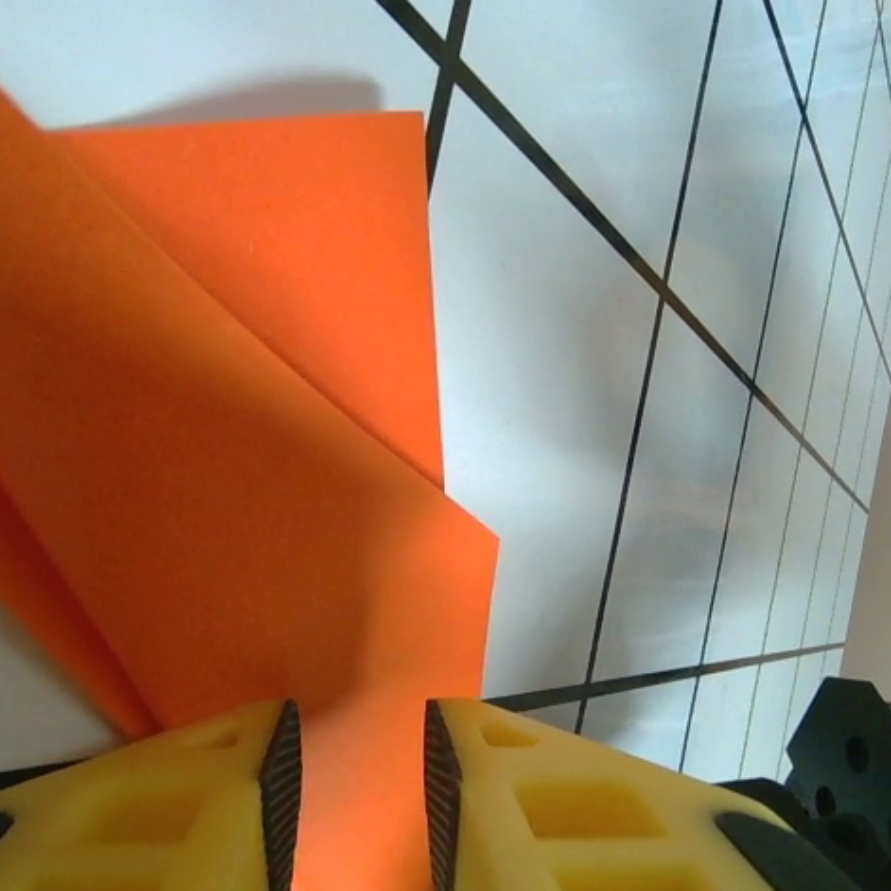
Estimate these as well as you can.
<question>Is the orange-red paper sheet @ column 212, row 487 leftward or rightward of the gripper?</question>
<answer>The orange-red paper sheet @ column 212, row 487? left.</answer>
